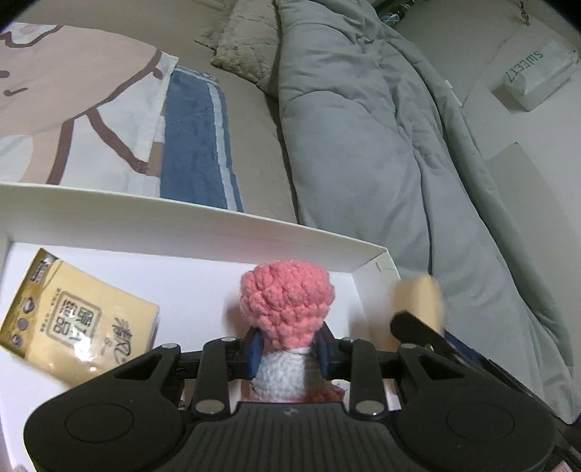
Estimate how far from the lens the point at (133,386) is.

0.062 meters

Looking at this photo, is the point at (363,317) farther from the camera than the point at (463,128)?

no

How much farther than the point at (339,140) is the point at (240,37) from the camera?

0.068 meters

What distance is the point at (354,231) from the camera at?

0.279 meters

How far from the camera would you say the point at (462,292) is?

0.240 meters

